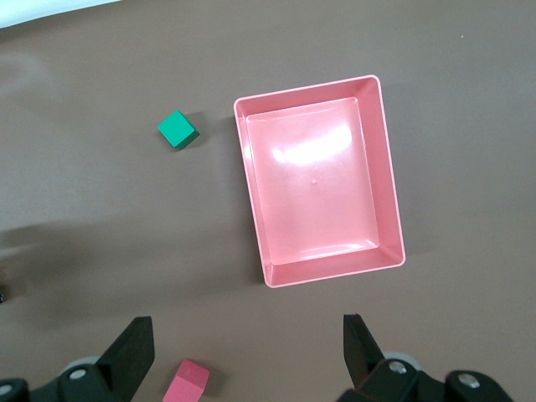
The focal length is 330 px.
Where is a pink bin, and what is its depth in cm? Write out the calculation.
Location: (394, 218)
Opposite edges: (305, 87), (338, 276)
Size in the image = sqrt((338 - 305)**2 + (276 - 87)**2) = 192 px
Physical size ~ 32.7 cm
Depth = focal length * physical size / size in the image = 330 * 32.7 / 192 = 56.2 cm
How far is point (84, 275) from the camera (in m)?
0.656
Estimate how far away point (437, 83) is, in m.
0.616
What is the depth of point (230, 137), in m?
0.630
